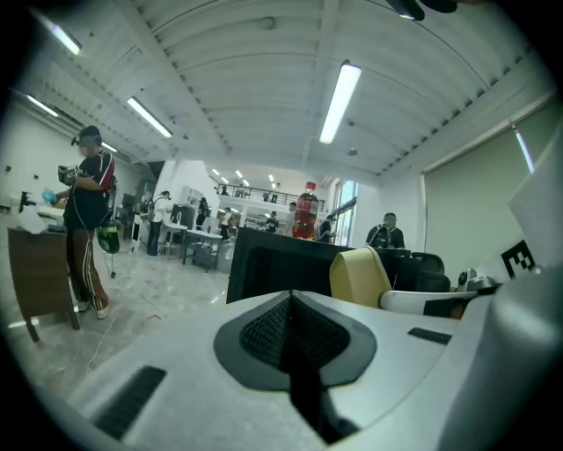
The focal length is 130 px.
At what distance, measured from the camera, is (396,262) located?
0.825ft

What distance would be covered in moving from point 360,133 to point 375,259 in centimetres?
250.2

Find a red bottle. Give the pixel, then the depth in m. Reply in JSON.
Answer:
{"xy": [304, 212], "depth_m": 0.338}

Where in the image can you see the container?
[360,273]

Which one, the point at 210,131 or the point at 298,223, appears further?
the point at 210,131

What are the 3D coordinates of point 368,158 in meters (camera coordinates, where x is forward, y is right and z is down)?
(2.339, 1.724, -1.383)

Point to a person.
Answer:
[89, 219]

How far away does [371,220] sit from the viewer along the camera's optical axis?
2.94 meters

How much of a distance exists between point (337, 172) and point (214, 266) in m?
3.47

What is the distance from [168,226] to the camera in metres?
2.52

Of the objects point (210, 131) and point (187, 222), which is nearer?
point (210, 131)

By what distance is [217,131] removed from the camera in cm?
224.4

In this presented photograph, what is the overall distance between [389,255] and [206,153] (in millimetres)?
3974

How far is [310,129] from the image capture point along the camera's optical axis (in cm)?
188.0

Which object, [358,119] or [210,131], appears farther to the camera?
[210,131]

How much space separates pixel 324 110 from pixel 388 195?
2163 millimetres

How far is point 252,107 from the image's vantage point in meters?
1.65

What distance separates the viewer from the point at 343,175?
9.241 ft

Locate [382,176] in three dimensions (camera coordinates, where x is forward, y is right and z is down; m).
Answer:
(2.649, 2.302, -1.161)

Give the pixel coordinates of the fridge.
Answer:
(272, 268)

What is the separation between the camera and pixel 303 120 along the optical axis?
70.20 inches
